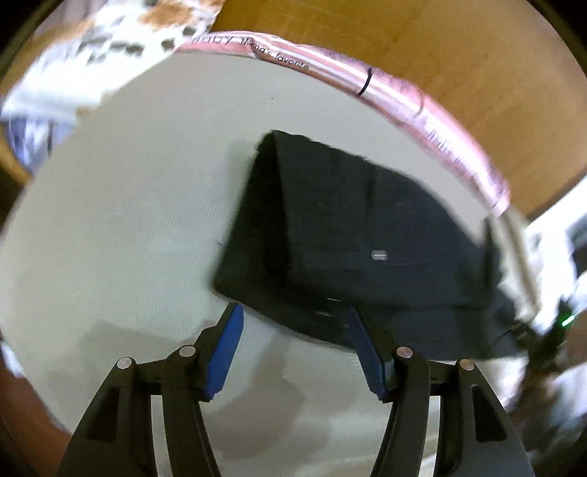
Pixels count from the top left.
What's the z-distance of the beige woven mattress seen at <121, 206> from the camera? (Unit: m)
0.153
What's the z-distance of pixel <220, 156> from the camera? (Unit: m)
0.215
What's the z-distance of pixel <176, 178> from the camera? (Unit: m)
0.185
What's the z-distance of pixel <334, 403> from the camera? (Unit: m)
0.154
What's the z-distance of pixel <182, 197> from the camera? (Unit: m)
0.180
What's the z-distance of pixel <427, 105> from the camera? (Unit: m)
0.390
